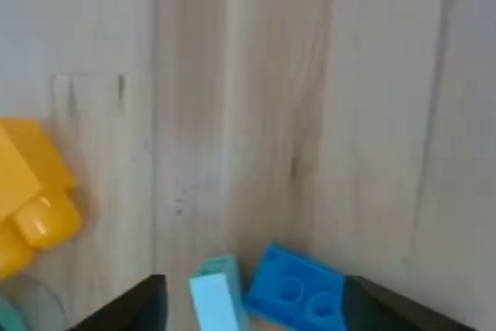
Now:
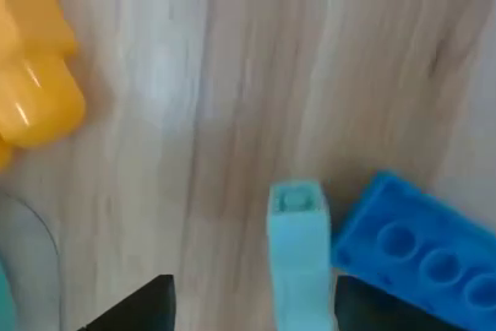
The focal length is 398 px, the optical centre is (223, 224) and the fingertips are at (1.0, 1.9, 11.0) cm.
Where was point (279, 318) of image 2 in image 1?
out of view
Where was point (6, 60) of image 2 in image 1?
[31, 198]
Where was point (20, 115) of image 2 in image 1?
[39, 230]
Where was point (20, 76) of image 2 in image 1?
[39, 205]
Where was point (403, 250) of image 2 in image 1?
[293, 296]
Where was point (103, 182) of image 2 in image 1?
[96, 267]
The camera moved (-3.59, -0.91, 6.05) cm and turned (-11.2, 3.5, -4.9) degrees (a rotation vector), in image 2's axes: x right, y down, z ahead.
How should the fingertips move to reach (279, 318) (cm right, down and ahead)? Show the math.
In image 1: out of view, so can't triangulate
Depth ≈ 11.4 cm
Right of the camera = (x − centre x) × depth / focal length = (279 − 223) × 11.4 / 398 = 1.6 cm
Down from the camera = (y − centre y) × depth / focal length = (318 − 224) × 11.4 / 398 = 2.7 cm
From the fingertips = (right, down, depth) − fingertips = (1.6, 2.7, 11.4) − (1.0, 1.9, 11.0) = (0.6, 0.8, 0.4) cm
Would closing now pinch that exact spot? yes
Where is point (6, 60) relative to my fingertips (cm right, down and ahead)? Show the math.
In image 1: (31, 198)
Lens distortion: small
With the camera's turn undone = (31, 198) rotated by (11.2, -3.5, 4.9) degrees = (-1, 97)
Disparity in y = 97 − 60 = 37 px
Pixels from centre = 97 − 224 = -127 px
Depth = (focal length × move down − pixels from centre × move ahead) / disparity = (398 × (-0.91) − (-127) × 6.05) / 37 = (-362.18 − (-768.35)) / 37 = 406.17 / 37 = 11.0 cm
Right of the camera = (x − centre x) × depth / focal length = (6 − 223) × 11.0 / 398 = -6.0 cm
Down from the camera = (y − centre y) × depth / focal length = (60 − 224) × 11.0 / 398 = -4.5 cm
From the fingertips = (right, down, depth) − fingertips = (-6.0, -4.5, 11.0) − (1.0, 1.9, 11.0) = (-7.0, -6.4, 0.0) cm
Would closing now pinch that exact spot? no
